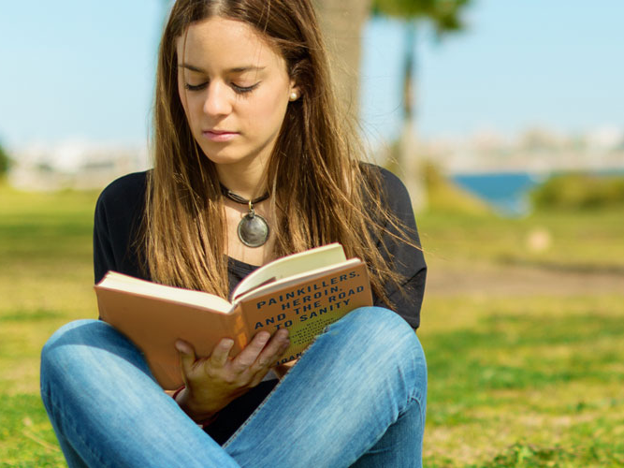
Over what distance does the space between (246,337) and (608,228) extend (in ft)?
47.3

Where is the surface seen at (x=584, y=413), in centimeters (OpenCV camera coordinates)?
(100, 66, 485)

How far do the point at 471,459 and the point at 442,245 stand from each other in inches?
366

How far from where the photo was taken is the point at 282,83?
2628mm

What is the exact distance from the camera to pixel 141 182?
110 inches

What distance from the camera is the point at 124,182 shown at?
2.79 m

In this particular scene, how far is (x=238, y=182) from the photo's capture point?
275 centimetres

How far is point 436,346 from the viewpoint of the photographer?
22.9ft

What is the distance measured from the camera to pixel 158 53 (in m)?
2.71

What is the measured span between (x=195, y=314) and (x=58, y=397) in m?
0.35

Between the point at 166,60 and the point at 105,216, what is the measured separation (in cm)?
36

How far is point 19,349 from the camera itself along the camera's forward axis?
265 inches

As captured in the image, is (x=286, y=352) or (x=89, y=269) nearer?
(x=286, y=352)

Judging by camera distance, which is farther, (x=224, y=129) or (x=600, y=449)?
(x=600, y=449)

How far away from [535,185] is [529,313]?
1503 cm

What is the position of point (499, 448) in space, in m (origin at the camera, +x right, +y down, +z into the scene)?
(0.59, 0.69, 4.18)

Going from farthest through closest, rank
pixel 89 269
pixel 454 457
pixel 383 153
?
pixel 89 269, pixel 454 457, pixel 383 153

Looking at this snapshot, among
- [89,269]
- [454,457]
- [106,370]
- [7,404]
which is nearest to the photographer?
[106,370]

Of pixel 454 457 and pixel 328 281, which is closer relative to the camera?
pixel 328 281

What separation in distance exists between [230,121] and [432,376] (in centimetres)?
348

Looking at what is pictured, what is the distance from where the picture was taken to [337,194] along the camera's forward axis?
268cm

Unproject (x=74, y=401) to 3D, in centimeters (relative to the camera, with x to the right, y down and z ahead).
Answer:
(-44, 31, 236)

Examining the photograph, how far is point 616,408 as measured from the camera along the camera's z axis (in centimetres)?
493
